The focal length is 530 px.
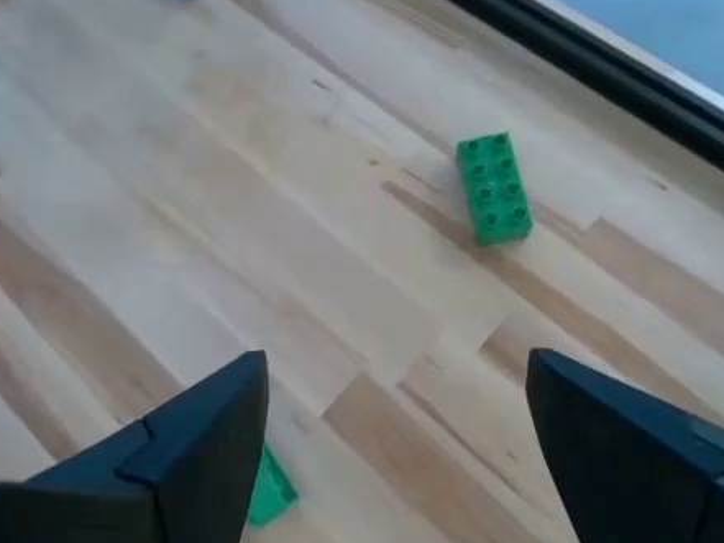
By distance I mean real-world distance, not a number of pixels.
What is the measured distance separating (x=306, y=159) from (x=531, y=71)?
0.163 m

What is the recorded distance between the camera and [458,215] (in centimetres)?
34.1

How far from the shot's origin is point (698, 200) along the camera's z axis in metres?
0.328

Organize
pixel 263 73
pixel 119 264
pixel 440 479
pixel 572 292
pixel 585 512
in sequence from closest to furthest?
1. pixel 585 512
2. pixel 440 479
3. pixel 572 292
4. pixel 119 264
5. pixel 263 73

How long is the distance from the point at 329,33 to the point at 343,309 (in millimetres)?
203

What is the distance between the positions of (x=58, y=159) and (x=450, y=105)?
0.284 meters

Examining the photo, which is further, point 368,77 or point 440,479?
point 368,77

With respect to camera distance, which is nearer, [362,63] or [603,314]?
[603,314]

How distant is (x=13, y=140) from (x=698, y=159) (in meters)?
0.475

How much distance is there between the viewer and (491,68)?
1.206 feet

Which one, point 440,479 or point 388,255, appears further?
point 388,255

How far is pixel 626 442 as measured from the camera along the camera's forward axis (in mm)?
74

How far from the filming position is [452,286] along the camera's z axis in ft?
1.078

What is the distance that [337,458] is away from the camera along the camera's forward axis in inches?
12.09

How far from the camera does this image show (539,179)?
342 mm

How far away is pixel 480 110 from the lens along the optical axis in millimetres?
359

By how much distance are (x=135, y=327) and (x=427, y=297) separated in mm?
189

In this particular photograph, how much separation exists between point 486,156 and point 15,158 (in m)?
0.339

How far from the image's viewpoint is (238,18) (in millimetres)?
400

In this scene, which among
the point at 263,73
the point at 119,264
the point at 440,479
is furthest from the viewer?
the point at 263,73

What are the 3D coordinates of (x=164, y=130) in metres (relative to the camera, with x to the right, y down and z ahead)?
(-0.141, -0.101, 0.381)

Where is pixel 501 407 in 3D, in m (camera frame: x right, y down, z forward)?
(0.080, 0.078, 0.306)

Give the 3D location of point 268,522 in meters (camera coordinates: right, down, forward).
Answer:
(-0.053, 0.142, 0.298)
